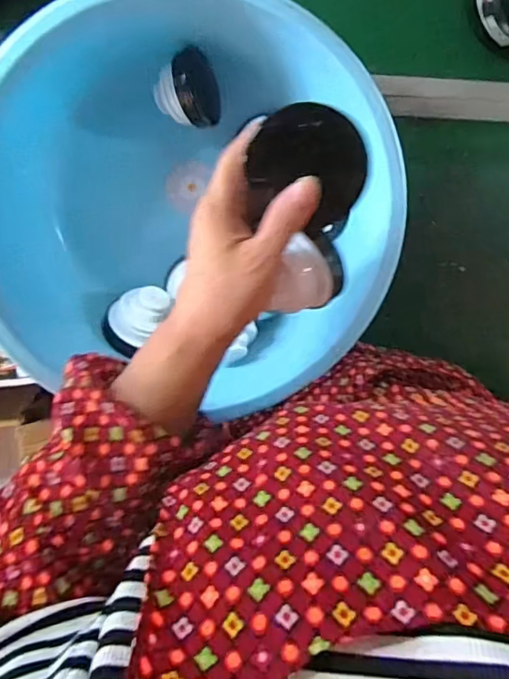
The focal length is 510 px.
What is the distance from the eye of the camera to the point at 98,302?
0.520m

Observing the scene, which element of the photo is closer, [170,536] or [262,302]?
[170,536]

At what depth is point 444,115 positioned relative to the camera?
1.715ft

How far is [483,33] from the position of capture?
1.493 feet

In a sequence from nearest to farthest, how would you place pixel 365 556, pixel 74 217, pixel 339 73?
pixel 365 556, pixel 339 73, pixel 74 217

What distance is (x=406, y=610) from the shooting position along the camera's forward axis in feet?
0.762

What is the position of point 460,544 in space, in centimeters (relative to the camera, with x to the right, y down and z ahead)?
(8.9, 8.1, 25.5)

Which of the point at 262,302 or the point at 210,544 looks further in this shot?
the point at 262,302

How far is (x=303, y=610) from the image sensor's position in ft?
0.780

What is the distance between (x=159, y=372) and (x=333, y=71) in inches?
11.12

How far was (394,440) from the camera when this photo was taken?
304 mm

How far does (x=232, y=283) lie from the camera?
0.304 metres

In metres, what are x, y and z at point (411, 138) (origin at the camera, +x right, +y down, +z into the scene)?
(0.176, -0.227, 0.534)

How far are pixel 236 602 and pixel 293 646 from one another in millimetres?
28

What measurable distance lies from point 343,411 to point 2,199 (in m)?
0.317

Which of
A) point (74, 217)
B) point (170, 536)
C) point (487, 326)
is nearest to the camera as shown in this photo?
point (170, 536)

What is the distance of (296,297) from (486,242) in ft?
1.144

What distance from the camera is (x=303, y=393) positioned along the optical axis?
47.4 centimetres

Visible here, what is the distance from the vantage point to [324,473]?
28.2 centimetres

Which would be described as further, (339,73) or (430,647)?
(339,73)

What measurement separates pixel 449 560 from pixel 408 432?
0.075m

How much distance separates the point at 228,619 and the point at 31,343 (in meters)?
0.309

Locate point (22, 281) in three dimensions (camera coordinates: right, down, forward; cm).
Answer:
(-20.5, -5.7, 44.5)
